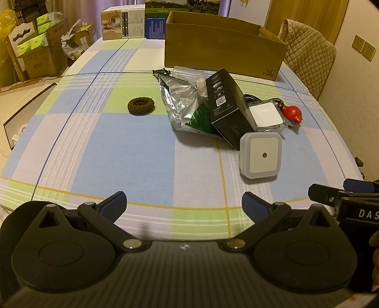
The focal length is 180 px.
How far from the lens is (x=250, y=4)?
76.8 cm

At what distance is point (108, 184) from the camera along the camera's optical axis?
0.23 metres

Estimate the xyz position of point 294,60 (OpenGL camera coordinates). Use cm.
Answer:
(57.7, 47.0, -71.3)

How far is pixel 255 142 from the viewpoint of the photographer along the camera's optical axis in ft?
0.75

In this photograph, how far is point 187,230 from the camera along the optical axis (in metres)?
0.20

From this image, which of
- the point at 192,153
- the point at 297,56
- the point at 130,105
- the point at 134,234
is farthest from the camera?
the point at 297,56

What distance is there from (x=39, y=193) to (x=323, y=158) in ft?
1.75

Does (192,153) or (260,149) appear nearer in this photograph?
(260,149)

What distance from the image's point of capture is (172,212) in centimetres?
21.2

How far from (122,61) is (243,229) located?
51.7 centimetres

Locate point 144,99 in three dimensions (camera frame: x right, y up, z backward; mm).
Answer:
(-78, 97, -328)

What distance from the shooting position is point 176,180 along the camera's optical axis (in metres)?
0.24

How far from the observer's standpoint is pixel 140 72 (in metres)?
0.42

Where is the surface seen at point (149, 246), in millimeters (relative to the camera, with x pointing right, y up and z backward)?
(-13, -36, -58)

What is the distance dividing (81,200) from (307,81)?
115.4cm

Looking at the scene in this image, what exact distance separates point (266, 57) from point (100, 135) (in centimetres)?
45.6

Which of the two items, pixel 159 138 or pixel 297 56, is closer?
pixel 159 138

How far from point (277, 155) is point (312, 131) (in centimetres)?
21.1

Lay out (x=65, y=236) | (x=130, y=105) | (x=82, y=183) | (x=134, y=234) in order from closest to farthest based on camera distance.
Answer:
(x=65, y=236) → (x=134, y=234) → (x=82, y=183) → (x=130, y=105)

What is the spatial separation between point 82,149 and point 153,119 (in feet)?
0.44

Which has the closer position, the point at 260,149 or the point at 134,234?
the point at 134,234

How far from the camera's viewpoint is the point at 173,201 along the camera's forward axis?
0.727ft

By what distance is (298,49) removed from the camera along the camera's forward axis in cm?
66.9
